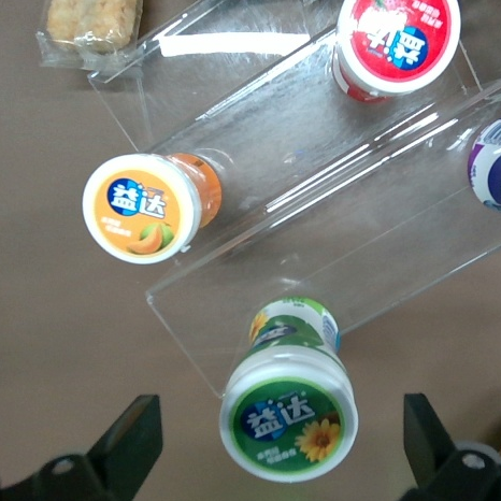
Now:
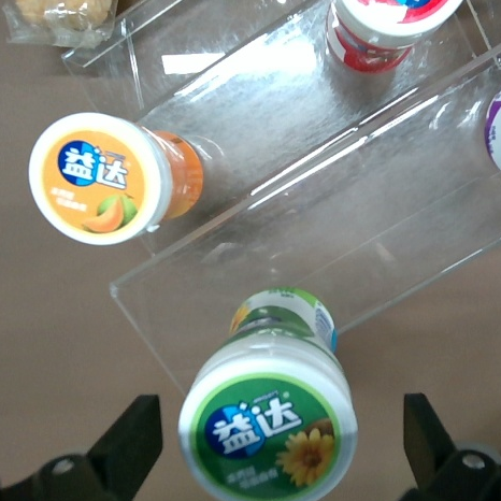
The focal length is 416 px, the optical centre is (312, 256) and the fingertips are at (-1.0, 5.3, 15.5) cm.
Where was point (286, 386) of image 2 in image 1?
[303, 387]
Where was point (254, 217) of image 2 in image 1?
[270, 238]
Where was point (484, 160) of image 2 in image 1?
[468, 187]
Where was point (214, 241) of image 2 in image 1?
[236, 257]
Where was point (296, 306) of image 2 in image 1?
[307, 315]
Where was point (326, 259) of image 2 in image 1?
[331, 270]
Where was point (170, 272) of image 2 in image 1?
[198, 283]
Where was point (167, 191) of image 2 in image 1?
[197, 217]
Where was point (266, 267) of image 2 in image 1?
[279, 277]
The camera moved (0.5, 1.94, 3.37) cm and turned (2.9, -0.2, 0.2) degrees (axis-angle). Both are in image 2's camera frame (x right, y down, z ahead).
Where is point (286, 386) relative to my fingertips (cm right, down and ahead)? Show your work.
In image 1: (303, 387)
Lens distortion: small
Without the rotation = (303, 387) rotated by (-2.9, 0.2, -0.2) degrees = (305, 411)
Shift in y = 411 - 386 = 25 px
Pixels from centre = 411 - 256 = 155 px
Depth = (focal length * move down - pixels from centre * move ahead) / shift = (416 * 1.94 - 155 * 3.37) / 25 = (807.04 - 522.35) / 25 = 284.69 / 25 = 11.4 cm
Right of the camera = (x - centre x) * depth / focal length = (286 - 312) * 11.4 / 416 = -0.7 cm
Down from the camera = (y - centre y) * depth / focal length = (386 - 256) * 11.4 / 416 = 3.6 cm
Offset = (right, down, depth) - fingertips = (-0.7, 3.6, 11.4) - (-1.0, 5.3, 15.5) = (0.3, -1.7, -4.1) cm
Between the fingers? no
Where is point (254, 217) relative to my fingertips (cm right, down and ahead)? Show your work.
In image 1: (270, 238)
Lens distortion: small
Without the rotation = (270, 238) rotated by (-2.9, 0.2, -0.2) degrees = (271, 259)
Shift in y = 259 - 217 = 42 px
Pixels from centre = 259 - 256 = 3 px
Depth = (focal length * move down - pixels from centre * move ahead) / shift = (416 * 1.94 - 3 * 3.37) / 42 = (807.04 - 10.11) / 42 = 796.93 / 42 = 19.0 cm
Right of the camera = (x - centre x) * depth / focal length = (254 - 312) * 19.0 / 416 = -2.6 cm
Down from the camera = (y - centre y) * depth / focal length = (217 - 256) * 19.0 / 416 = -1.8 cm
Offset = (right, down, depth) - fingertips = (-2.6, -1.8, 19.0) - (-1.0, 5.3, 15.5) = (-1.6, -7.1, 3.5) cm
Between the fingers? no
